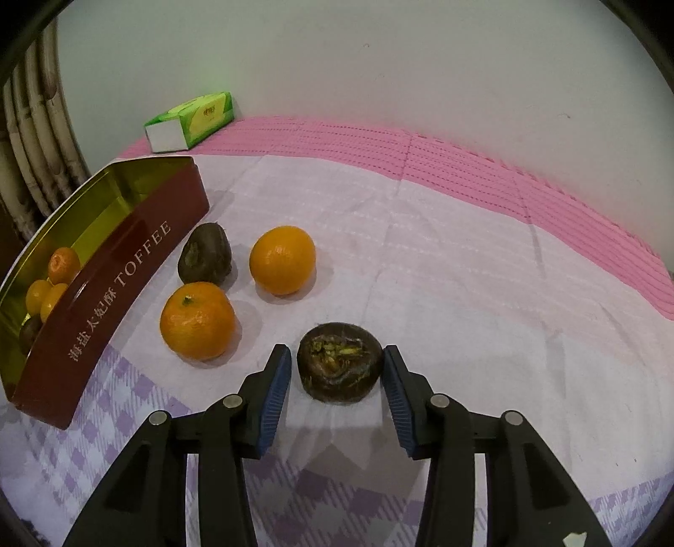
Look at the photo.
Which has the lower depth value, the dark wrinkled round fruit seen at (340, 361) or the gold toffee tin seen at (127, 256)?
The dark wrinkled round fruit

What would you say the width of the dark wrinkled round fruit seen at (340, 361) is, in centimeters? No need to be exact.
4 cm

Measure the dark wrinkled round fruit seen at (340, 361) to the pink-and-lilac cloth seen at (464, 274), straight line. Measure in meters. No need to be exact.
0.11 m

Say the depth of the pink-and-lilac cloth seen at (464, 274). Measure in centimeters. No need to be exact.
16 cm

